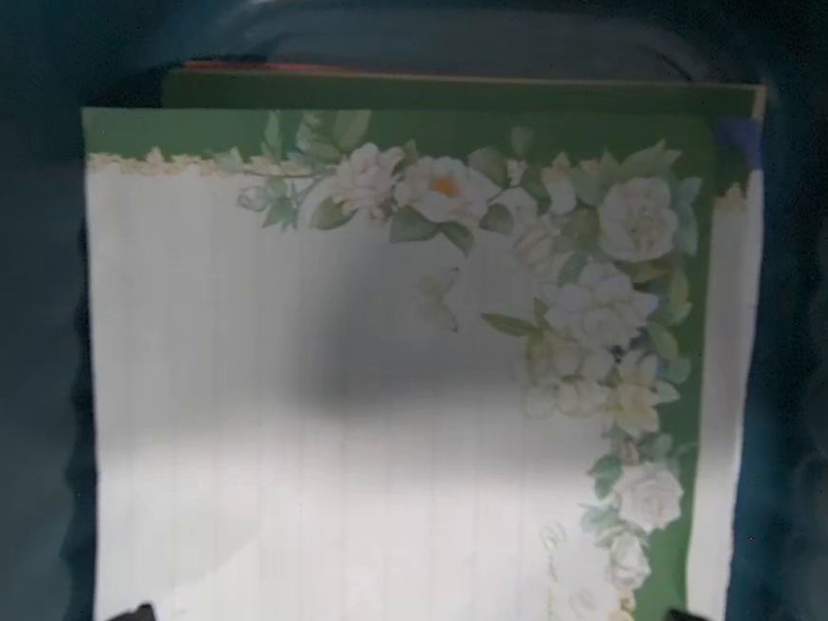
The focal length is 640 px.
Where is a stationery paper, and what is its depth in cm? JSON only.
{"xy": [425, 314], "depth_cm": 13.3}
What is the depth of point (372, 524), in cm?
13.9
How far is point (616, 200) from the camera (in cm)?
12.8
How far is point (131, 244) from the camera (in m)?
0.13
